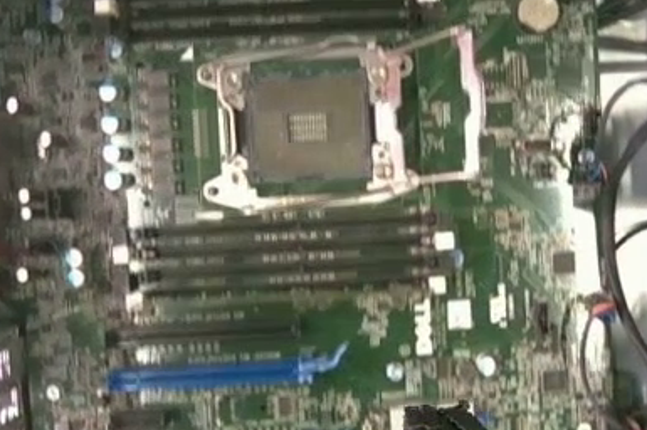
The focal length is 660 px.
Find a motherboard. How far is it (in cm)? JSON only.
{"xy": [301, 167], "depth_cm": 31.7}
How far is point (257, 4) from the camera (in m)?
0.315
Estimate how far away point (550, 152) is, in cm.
32.3
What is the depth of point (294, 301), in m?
0.318
